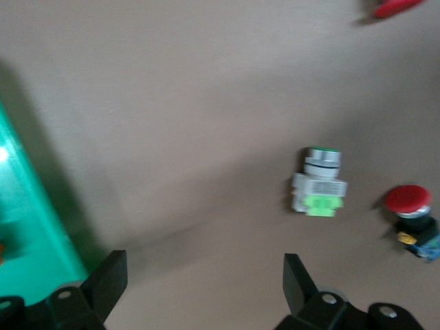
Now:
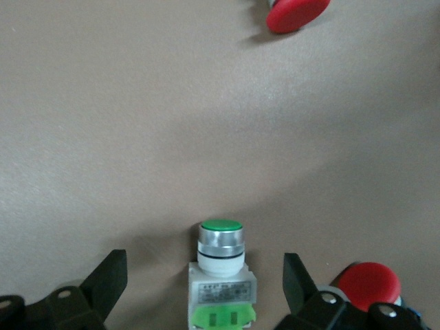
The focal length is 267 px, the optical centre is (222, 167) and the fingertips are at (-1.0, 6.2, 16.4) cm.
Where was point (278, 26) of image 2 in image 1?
[382, 14]
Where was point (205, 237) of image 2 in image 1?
[314, 154]
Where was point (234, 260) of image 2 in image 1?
[332, 170]
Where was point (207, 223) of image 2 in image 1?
[313, 147]
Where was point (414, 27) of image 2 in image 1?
out of view
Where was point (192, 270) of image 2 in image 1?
[301, 176]
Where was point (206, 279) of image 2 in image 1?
[314, 179]
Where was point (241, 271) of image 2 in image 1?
[335, 177]
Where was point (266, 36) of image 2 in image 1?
[369, 20]
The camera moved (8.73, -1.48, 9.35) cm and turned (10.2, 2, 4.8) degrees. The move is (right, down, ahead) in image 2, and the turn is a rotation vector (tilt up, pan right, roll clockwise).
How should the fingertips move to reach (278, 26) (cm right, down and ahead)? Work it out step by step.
In image 1: (382, 14)
Lens distortion: small
Corrected for the turn = (382, 14) rotated by (-10.2, -2, -4.8) degrees = (347, 63)
Shift in x = 347 − 278 = 69 px
Pixels from centre = 347 − 222 = 125 px
Depth = (focal length × move right − pixels from centre × move ahead) ÷ shift = (267 × 8.73 − 125 × 9.35) ÷ 69 = (2330.91 − 1168.75) ÷ 69 = 1162.16 ÷ 69 = 16.8 cm
Right of the camera = (x − centre x) × depth ÷ focal length = (278 − 222) × 16.8 ÷ 267 = 3.5 cm
Down from the camera = (y − centre y) × depth ÷ focal length = (26 − 167) × 16.8 ÷ 267 = -8.9 cm
Offset = (right, down, depth) − fingertips = (3.5, -8.9, 16.8) − (-1.0, 6.2, 16.4) = (4.5, -15.1, 0.4) cm
Would closing now pinch that exact spot? no
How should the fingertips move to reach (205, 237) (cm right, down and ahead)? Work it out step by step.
In image 1: (314, 154)
Lens distortion: small
Corrected for the turn = (314, 154) rotated by (-10.2, -2, -4.8) degrees = (305, 194)
Shift in x = 305 − 205 = 100 px
Pixels from centre = 305 − 222 = 83 px
Depth = (focal length × move right − pixels from centre × move ahead) ÷ shift = (267 × 8.73 − 83 × 9.35) ÷ 100 = (2330.91 − 776.05) ÷ 100 = 1554.86 ÷ 100 = 15.5 cm
Right of the camera = (x − centre x) × depth ÷ focal length = (205 − 222) × 15.5 ÷ 267 = -1.0 cm
Down from the camera = (y − centre y) × depth ÷ focal length = (237 − 167) × 15.5 ÷ 267 = 4.1 cm
Offset = (right, down, depth) − fingertips = (-1.0, 4.1, 15.5) − (-1.0, 6.2, 16.4) = (0.0, -2.1, -0.9) cm
Would closing now pinch that exact spot? no
